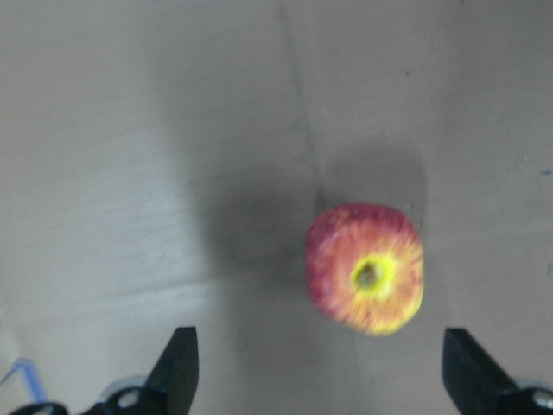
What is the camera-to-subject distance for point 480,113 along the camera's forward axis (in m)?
0.227

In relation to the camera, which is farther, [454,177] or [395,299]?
[454,177]

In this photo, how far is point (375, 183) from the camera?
0.783 ft

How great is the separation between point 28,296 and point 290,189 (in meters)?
0.188

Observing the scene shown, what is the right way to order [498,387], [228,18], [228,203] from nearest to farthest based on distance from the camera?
1. [498,387]
2. [228,18]
3. [228,203]

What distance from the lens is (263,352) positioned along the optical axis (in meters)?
0.270

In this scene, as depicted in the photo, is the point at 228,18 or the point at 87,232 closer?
the point at 228,18

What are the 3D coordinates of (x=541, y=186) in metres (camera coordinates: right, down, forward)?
(0.151, -0.012, 0.236)

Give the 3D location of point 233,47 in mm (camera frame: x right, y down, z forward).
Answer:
(-28, -88, 221)

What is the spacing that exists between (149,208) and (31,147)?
0.078 meters

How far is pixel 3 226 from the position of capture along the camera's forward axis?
254 millimetres

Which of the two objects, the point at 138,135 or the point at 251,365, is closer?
the point at 138,135

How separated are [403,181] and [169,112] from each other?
0.464ft

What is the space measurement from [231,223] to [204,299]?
55mm

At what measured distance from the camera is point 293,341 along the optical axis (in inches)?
10.52

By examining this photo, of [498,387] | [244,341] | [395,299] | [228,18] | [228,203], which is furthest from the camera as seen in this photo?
[244,341]

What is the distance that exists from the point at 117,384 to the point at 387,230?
0.724ft

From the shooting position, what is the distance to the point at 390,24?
0.215 metres

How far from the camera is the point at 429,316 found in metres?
0.260

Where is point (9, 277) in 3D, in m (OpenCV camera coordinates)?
(-0.180, 0.046, 0.263)

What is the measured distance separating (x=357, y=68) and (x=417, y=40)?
35 millimetres

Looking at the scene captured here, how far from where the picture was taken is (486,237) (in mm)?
245

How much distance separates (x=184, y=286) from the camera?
0.260m
